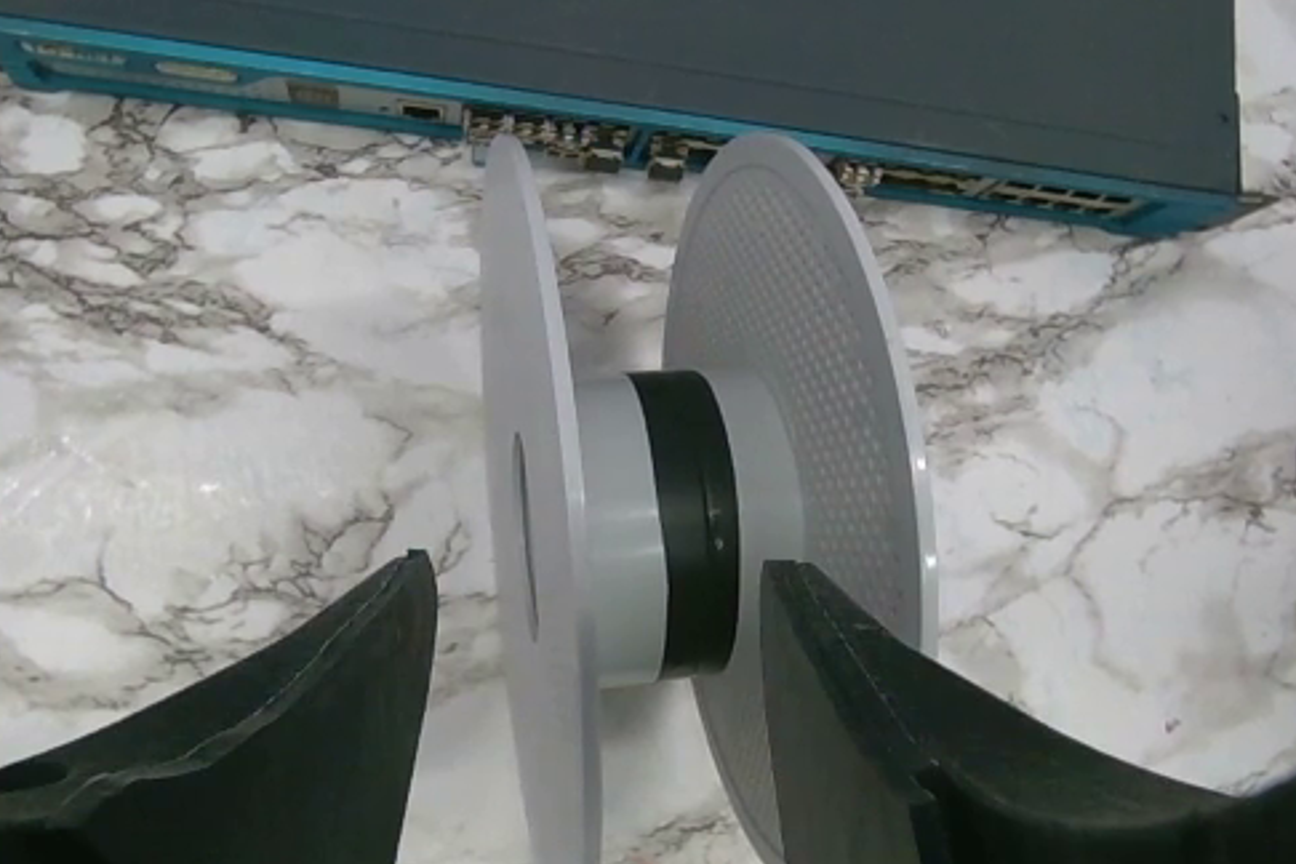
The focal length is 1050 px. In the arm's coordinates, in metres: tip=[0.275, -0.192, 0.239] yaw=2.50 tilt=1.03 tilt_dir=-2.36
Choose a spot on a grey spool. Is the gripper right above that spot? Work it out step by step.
Grey spool: pixel (782, 324)
Spot straight below the gripper: (574, 592)
Gap right in the image ≈ 0.058 m
Gap up in the image ≈ 0.063 m
Image right, in the arm's axes = (cos(yaw), sin(yaw)) = (cos(2.50), sin(2.50)) = (-0.801, 0.598)
Image up, in the arm's axes = (-sin(yaw), cos(yaw)) = (-0.598, -0.801)
Move = gap right × image right + gap up × image up = 0.058 × (-0.801, 0.598) + 0.063 × (-0.598, -0.801) = (-0.084, -0.016) m
New position = tip + move = (0.275, -0.192) + (-0.084, -0.016) = (0.191, -0.208) m
Distance to move = √((-0.084)² + (-0.016)²) = 0.086 m
Lined up (within 0.02 m)? 0.086 ≥ 0.02, so no
